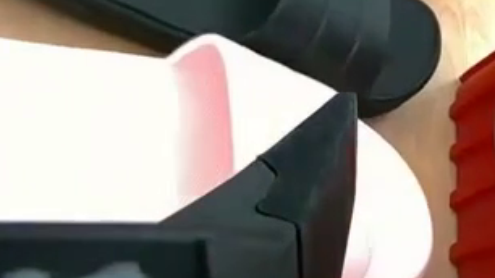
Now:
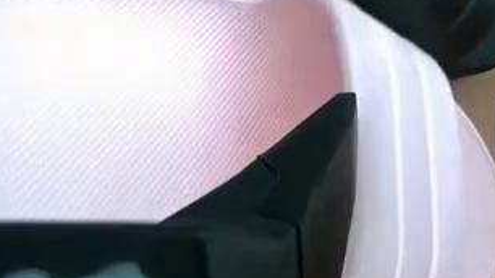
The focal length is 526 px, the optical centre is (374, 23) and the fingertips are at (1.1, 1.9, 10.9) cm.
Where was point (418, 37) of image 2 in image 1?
[318, 75]
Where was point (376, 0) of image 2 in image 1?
[272, 48]
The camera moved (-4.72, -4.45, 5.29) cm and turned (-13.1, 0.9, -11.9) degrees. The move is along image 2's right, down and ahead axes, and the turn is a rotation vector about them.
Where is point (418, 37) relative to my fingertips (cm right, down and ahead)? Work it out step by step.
Same point in image 1: (318, 75)
Lens distortion: small
Without the rotation = (318, 75) rotated by (13.1, -0.9, 11.9) degrees = (312, -59)
Parallax in x = 312 - 418 = -106 px
Pixels from centre = 312 - 374 = -62 px
Depth = (focal length * move right - pixels from centre * move ahead) / parallax = (526 * (-4.72) - (-62) * 5.29) / (-106) = (-2482.72 - (-327.98)) / (-106) = -2154.74 / (-106) = 20.3 cm
Right of the camera = (x - centre x) * depth / focal length = (418 - 374) * 20.3 / 526 = 1.7 cm
Down from the camera = (y - centre y) * depth / focal length = (37 - 23) * 20.3 / 526 = 0.5 cm
Offset = (right, down, depth) - fingertips = (1.7, 0.5, 20.3) - (1.1, 1.9, 10.9) = (0.6, -1.4, 9.4) cm
Would the fingertips close on that exact spot? no
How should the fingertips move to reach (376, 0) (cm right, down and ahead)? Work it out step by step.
Same point in image 1: (272, 48)
Lens distortion: small
Without the rotation = (272, 48) rotated by (13.1, -0.9, 11.9) degrees = (271, -96)
Parallax in x = 271 - 376 = -105 px
Pixels from centre = 271 - 374 = -103 px
Depth = (focal length * move right - pixels from centre * move ahead) / parallax = (526 * (-4.72) - (-103) * 5.29) / (-105) = (-2482.72 - (-544.87)) / (-105) = -1937.85 / (-105) = 18.5 cm
Right of the camera = (x - centre x) * depth / focal length = (376 - 374) * 18.5 / 526 = 0.1 cm
Down from the camera = (y - centre y) * depth / focal length = (0 - 23) * 18.5 / 526 = -0.8 cm
Offset = (right, down, depth) - fingertips = (0.1, -0.8, 18.5) - (1.1, 1.9, 10.9) = (-1.0, -2.7, 7.6) cm
Would the fingertips close on that exact spot? no
